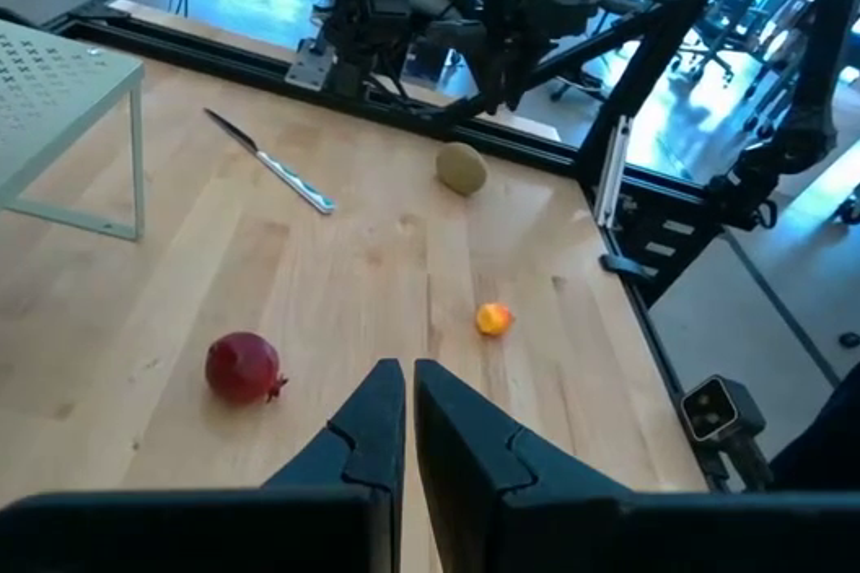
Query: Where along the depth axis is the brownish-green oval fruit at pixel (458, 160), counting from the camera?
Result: That's 63.5 centimetres.
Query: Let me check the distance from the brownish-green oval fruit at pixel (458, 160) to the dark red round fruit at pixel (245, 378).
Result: It comes to 41.2 centimetres.
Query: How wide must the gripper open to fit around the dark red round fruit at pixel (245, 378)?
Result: It measures about 4.9 centimetres.
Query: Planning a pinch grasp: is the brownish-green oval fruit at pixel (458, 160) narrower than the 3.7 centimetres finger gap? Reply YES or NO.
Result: NO
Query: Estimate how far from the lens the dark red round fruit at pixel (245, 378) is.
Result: Roughly 34.0 centimetres.
